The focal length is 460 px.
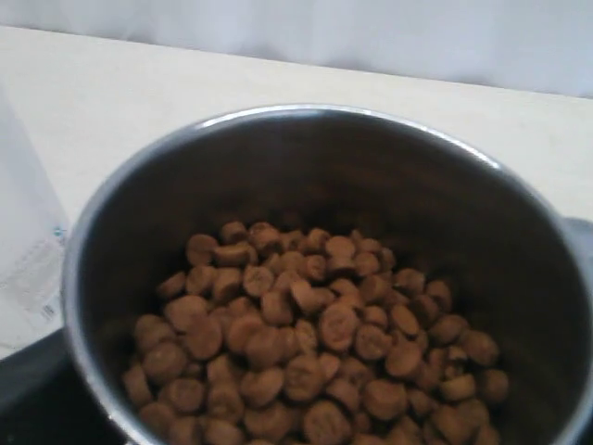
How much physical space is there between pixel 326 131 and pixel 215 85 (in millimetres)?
336

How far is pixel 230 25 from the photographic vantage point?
43.8cm

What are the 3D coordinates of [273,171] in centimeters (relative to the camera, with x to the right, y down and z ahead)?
(-0.6, -0.8, 11.8)

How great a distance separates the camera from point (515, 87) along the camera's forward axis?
44.7 centimetres

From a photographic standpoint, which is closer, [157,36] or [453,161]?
[453,161]

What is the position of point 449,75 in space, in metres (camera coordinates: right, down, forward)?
(0.150, -0.125, 0.447)

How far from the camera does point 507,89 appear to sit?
17.66 inches

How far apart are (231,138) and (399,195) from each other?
0.158 feet

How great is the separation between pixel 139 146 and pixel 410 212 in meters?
0.292

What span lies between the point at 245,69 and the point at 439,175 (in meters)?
0.368

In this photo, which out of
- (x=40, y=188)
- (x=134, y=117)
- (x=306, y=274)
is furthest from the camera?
(x=134, y=117)

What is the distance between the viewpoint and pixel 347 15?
41.2 centimetres

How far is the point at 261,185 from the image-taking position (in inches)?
4.66

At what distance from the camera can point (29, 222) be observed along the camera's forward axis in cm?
20.6

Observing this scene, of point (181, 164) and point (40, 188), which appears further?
point (40, 188)

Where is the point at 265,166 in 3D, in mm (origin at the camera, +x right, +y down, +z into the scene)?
(-8, -10, 116)

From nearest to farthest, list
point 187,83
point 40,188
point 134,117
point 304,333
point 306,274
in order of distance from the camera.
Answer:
1. point 304,333
2. point 306,274
3. point 40,188
4. point 134,117
5. point 187,83

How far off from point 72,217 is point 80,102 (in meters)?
0.135

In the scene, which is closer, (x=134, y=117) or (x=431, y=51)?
(x=134, y=117)

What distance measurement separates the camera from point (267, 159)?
115 mm

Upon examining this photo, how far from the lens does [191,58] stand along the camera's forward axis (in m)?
0.457

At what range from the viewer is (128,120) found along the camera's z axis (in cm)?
38.7

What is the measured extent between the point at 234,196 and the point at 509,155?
0.331 m
